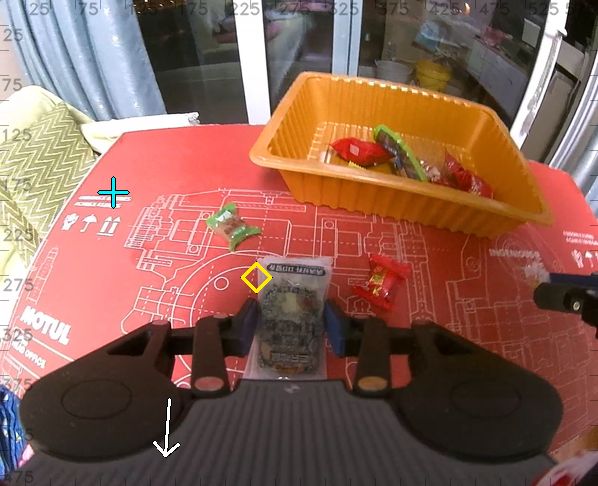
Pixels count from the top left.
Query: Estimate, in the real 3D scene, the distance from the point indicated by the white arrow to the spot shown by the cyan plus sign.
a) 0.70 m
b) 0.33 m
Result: b
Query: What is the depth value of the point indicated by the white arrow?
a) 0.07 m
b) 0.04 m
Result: b
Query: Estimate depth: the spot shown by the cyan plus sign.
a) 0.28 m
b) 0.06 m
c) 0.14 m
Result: a
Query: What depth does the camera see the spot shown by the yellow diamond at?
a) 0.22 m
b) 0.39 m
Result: a
